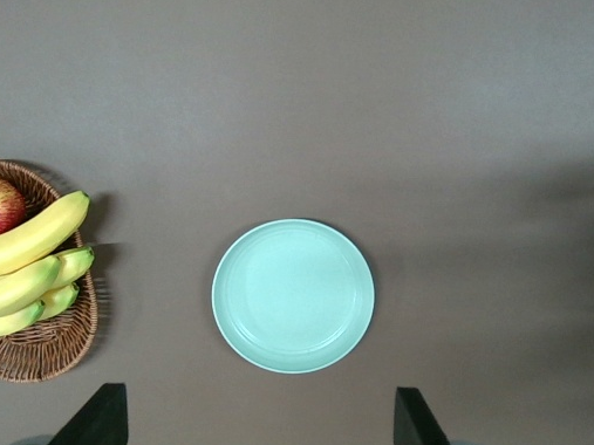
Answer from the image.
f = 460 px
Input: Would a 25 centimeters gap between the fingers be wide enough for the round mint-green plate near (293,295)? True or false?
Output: true
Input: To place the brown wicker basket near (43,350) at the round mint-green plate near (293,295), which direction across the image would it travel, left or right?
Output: right
